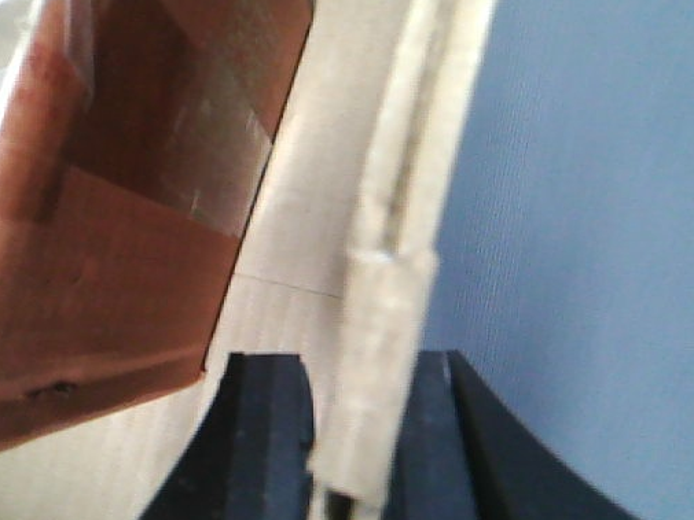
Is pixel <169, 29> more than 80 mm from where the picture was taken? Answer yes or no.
Yes

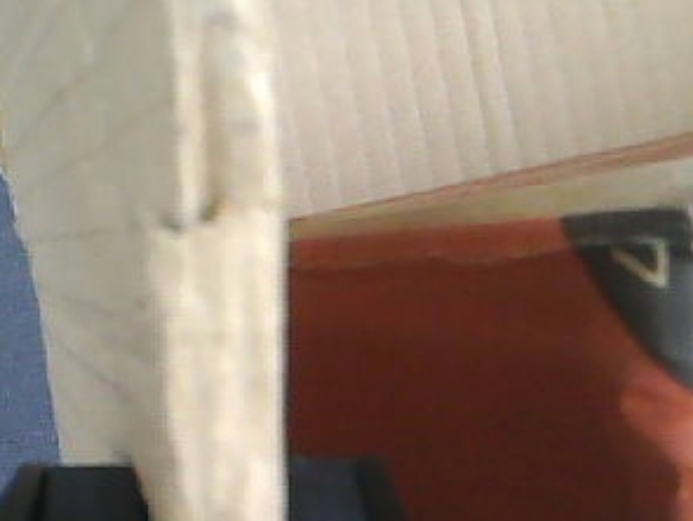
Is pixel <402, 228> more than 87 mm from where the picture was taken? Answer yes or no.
Yes

